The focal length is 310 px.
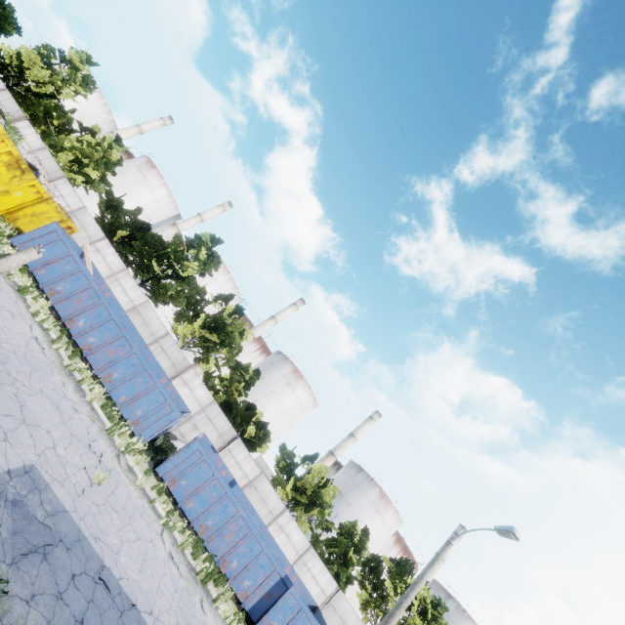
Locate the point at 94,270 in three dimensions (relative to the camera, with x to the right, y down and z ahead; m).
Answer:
(-13.74, -2.67, 19.67)

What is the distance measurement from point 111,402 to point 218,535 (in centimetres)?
747

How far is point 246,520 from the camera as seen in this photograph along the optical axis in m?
14.2

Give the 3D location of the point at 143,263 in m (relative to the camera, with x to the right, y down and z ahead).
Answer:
(-13.28, -3.87, 24.50)

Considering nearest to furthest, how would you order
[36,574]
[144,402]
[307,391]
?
1. [36,574]
2. [144,402]
3. [307,391]

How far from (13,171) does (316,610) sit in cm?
2825

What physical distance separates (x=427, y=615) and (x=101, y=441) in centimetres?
2795

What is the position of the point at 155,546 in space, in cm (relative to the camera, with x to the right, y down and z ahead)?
(-507, 756, 1010)

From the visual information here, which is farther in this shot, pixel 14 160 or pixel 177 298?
pixel 177 298

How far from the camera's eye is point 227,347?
28.1 m

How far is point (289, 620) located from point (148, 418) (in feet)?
35.4

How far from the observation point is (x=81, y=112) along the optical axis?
6097 cm

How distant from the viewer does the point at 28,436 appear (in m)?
7.61

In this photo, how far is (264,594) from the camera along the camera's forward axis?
1367cm

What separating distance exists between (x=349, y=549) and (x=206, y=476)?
2002 cm

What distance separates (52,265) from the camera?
1524 cm

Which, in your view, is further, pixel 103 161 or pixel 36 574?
pixel 103 161

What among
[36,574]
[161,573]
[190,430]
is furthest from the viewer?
[190,430]

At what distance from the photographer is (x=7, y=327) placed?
9.96 metres

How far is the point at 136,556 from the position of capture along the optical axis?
28.6 ft

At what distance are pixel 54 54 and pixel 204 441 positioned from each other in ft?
117

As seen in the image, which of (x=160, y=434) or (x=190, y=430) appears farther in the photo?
(x=190, y=430)

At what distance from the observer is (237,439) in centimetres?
2130
